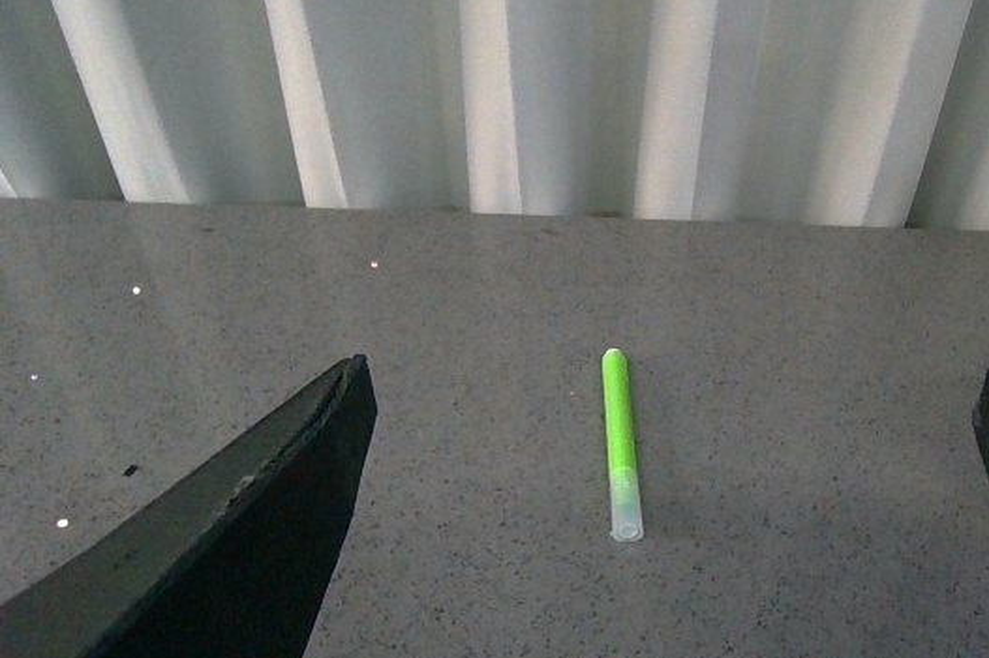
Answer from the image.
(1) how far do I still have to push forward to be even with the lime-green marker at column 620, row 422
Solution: The lime-green marker at column 620, row 422: 9.8 inches.
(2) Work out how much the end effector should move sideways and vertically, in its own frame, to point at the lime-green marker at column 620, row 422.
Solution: Go 0.1 inches to the right and 9.8 inches down.
